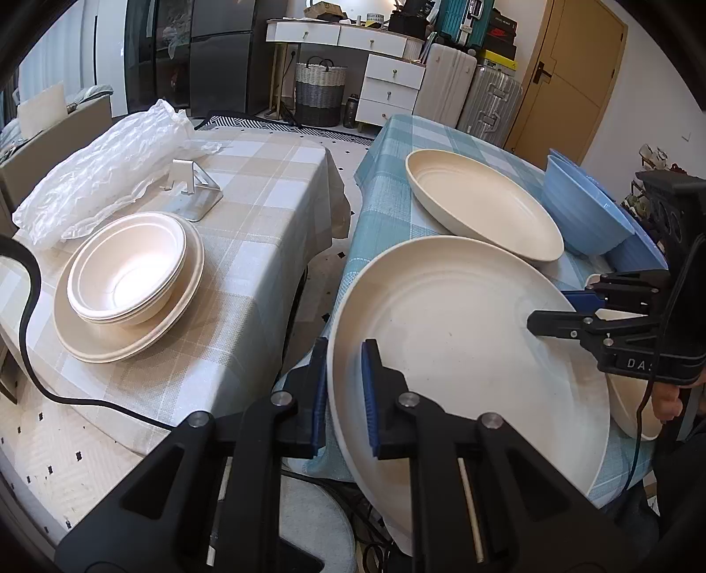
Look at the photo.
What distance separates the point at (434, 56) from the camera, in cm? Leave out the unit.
139.7
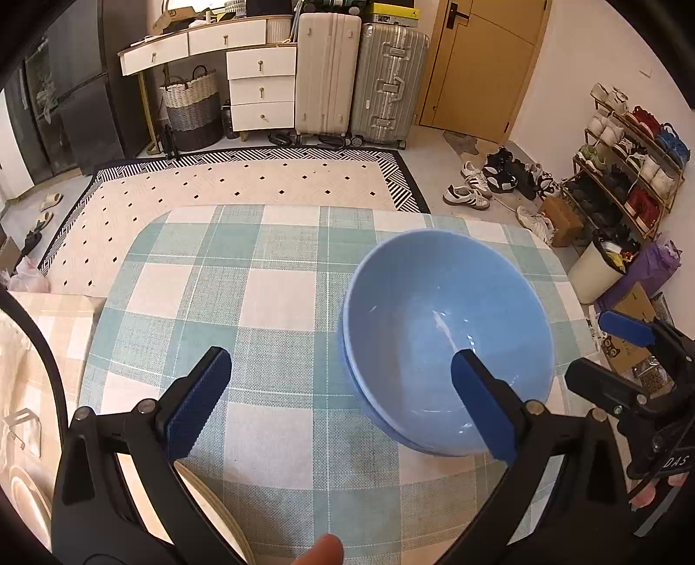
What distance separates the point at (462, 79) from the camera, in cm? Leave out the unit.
175.7
